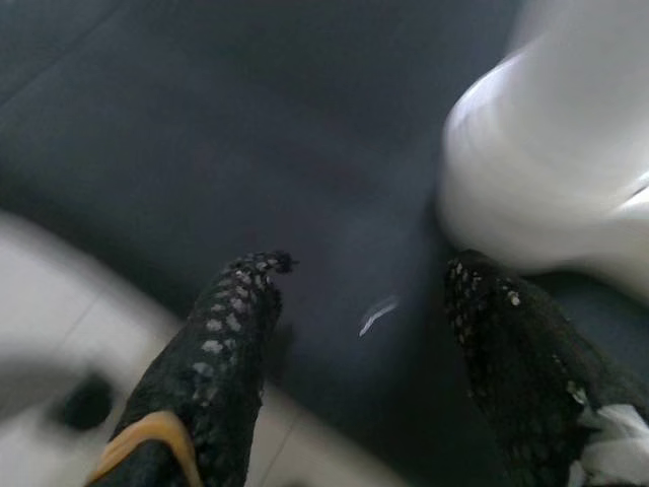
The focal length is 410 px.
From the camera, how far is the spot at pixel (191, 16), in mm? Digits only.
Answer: 241
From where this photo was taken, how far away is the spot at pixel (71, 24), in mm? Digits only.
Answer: 249
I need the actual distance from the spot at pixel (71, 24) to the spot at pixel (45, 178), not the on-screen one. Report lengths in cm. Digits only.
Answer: 12.0
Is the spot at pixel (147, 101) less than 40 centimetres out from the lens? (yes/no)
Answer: yes
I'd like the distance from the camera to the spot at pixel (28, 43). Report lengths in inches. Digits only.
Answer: 9.6
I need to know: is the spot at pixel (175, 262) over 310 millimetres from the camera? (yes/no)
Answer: no
